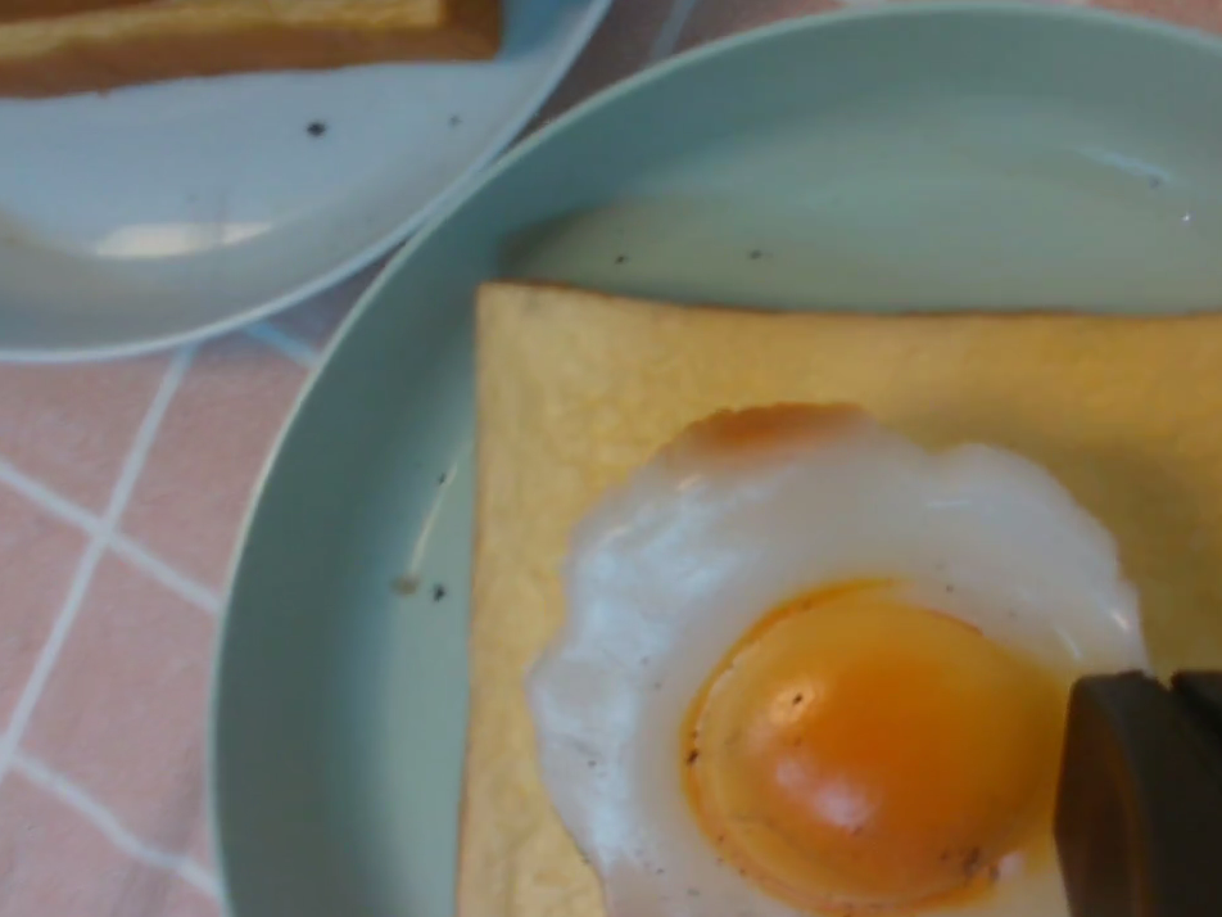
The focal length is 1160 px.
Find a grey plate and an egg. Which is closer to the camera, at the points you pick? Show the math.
Grey plate: pixel (955, 156), depth ≈ 17.0 cm
Egg: pixel (852, 595), depth ≈ 11.9 cm
Compare the depths: 11.9 < 17.0
Closer: egg
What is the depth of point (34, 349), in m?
0.178
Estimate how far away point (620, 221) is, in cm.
17.7
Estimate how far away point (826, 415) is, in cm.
12.1
